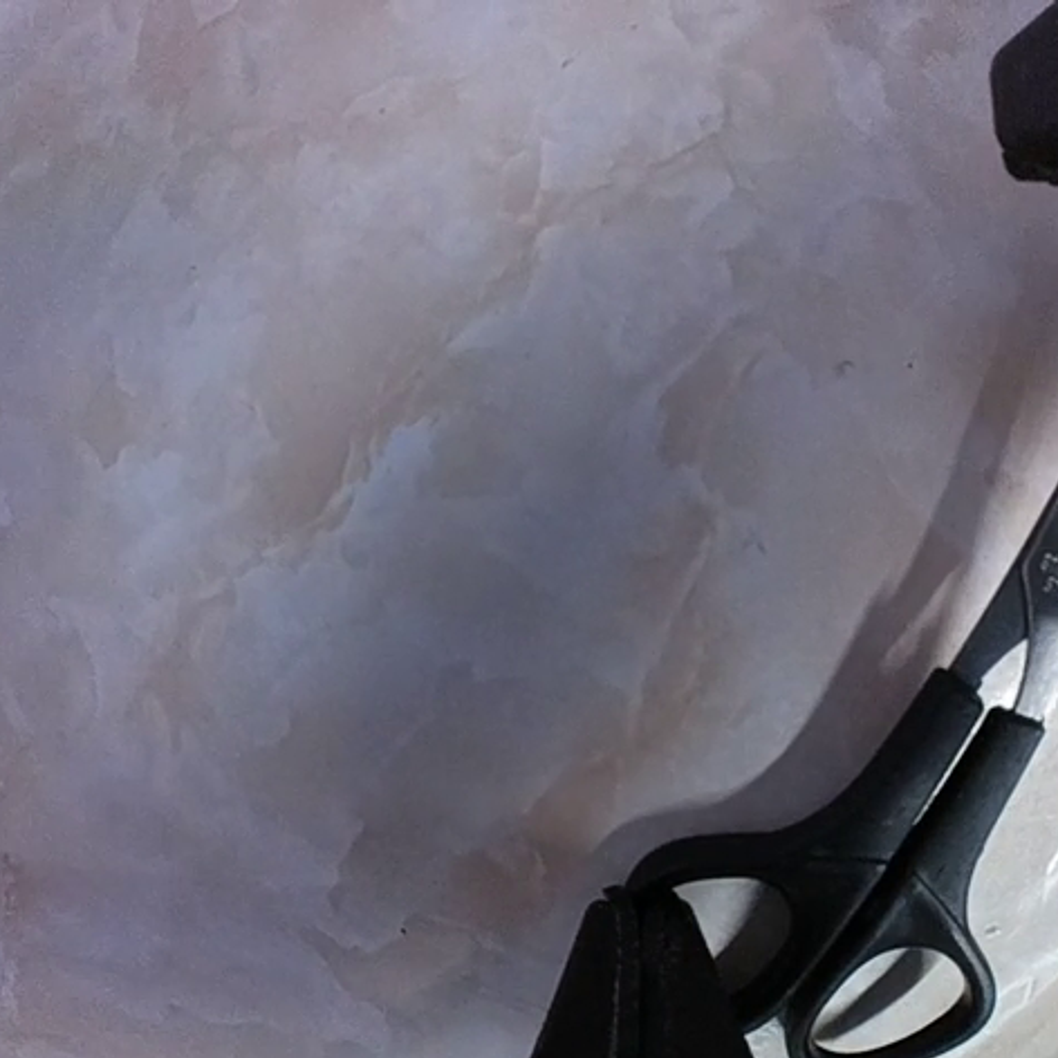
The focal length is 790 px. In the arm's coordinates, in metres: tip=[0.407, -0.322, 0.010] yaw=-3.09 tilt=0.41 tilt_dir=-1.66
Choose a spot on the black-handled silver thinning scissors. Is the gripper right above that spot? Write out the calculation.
Black-handled silver thinning scissors: pixel (873, 875)
Spot straight below the gripper: (636, 923)
Gap right in the picture ≈ 0.030 m
Gap up in the picture ≈ 0.006 m
Picture right, in the arm's axes = (cos(yaw), sin(yaw)) = (cos(-3.09), sin(-3.09)) = (-0.999, -0.052)
Picture up, in the arm's axes = (-sin(yaw), cos(yaw)) = (0.052, -0.999)
Move = gap right × picture right + gap up × picture up = 0.030 × (-0.999, -0.052) + 0.006 × (0.052, -0.999) = (-0.030, -0.008) m
New position = tip + move = (0.407, -0.322) + (-0.030, -0.008) = (0.377, -0.330) m
Length of the move = √((-0.030)² + (-0.008)²) = 0.031 m
Lined up (within 0.02 m)? 0.031 ≥ 0.02, so no
